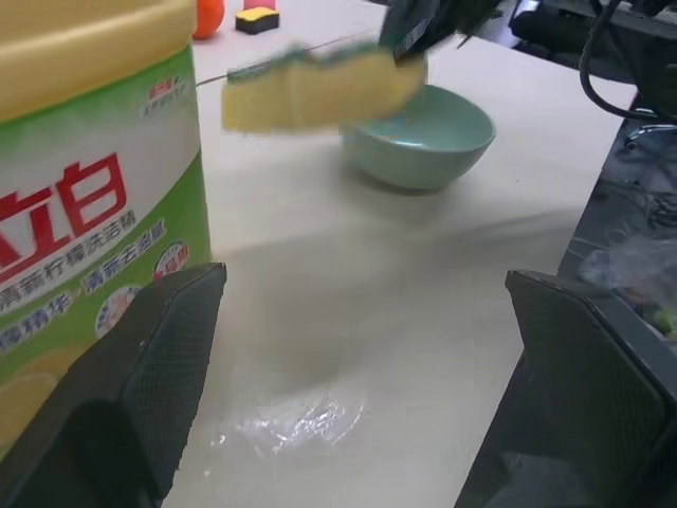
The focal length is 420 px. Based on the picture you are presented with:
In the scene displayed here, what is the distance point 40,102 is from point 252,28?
1.911 ft

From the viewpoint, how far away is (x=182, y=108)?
0.433ft

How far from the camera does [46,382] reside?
0.117 metres

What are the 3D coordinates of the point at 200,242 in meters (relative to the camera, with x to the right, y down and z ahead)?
(-0.056, -0.005, 0.171)

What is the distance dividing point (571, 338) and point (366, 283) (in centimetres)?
20.5

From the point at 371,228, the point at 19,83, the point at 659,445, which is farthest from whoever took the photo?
the point at 371,228

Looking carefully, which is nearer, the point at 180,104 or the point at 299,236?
the point at 180,104

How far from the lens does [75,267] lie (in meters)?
0.114

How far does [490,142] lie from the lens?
0.332m

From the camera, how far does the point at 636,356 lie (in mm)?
61

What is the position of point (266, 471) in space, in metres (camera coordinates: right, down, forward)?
(-0.033, 0.098, 0.188)

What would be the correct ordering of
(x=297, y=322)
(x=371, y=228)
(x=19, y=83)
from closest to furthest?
(x=19, y=83) → (x=297, y=322) → (x=371, y=228)

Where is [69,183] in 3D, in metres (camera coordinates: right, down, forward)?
(-0.067, -0.018, 0.103)

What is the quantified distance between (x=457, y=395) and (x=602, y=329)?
173 mm

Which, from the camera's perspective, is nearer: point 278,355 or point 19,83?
point 19,83

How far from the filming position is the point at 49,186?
98 millimetres

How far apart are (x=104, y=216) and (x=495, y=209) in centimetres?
31.4

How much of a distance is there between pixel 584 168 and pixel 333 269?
31.0cm

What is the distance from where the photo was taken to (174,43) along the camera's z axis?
0.117m

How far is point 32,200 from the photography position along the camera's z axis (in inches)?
3.77

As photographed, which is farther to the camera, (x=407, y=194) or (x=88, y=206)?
(x=407, y=194)

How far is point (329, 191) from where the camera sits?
0.350m

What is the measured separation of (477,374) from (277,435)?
116 millimetres
